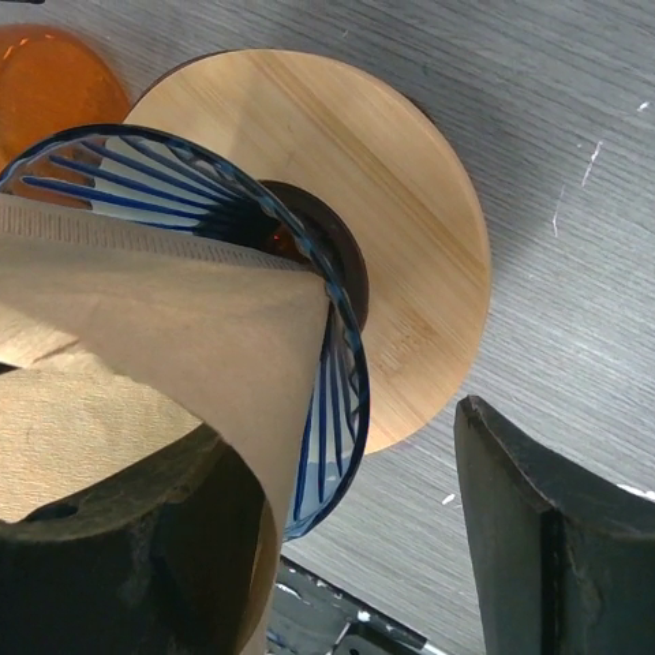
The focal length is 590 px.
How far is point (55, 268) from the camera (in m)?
0.100
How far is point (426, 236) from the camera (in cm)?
15.1
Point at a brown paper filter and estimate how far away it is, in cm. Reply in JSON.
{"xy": [73, 306], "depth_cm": 9.4}
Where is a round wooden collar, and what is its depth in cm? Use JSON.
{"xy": [306, 122], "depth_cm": 14.7}
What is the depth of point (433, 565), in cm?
31.8
